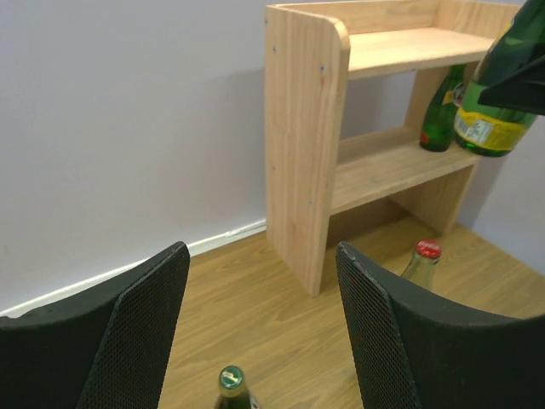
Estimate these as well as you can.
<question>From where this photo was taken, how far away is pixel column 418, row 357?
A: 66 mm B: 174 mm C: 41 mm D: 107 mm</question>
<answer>A</answer>
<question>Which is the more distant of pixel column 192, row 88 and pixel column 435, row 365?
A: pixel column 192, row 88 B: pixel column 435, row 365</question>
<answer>A</answer>
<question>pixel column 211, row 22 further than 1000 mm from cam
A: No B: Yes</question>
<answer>A</answer>
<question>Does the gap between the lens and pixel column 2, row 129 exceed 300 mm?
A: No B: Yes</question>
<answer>B</answer>
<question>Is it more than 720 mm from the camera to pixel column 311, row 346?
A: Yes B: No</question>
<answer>B</answer>
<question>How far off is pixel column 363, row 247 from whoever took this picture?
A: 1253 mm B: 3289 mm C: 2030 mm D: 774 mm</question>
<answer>D</answer>
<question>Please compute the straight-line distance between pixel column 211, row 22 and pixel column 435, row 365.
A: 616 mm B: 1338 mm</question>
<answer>A</answer>
